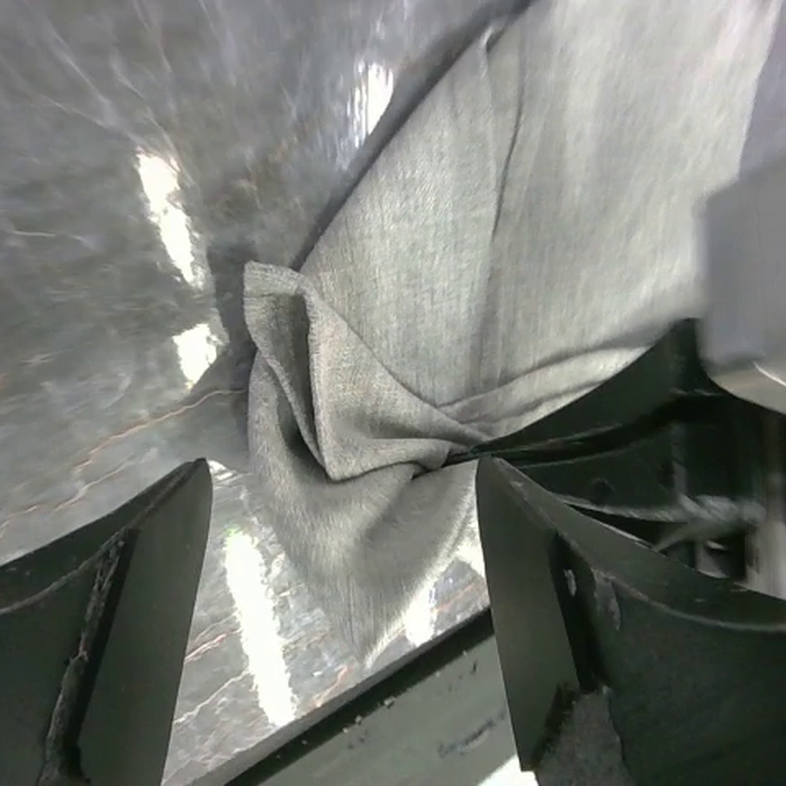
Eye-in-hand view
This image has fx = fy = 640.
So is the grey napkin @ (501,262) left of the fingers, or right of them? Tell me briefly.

Looks like right.

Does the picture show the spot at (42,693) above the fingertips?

No.

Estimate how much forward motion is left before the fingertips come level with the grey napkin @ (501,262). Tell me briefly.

Estimated 4.6 inches.

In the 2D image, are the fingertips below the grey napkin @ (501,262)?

Yes.

